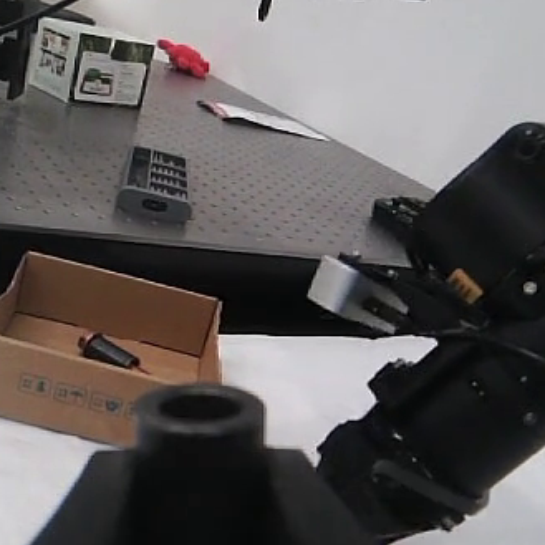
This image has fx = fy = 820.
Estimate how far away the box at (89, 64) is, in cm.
110.1
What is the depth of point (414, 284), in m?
0.374
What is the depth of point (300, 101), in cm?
154.0
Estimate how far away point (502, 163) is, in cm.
34.2
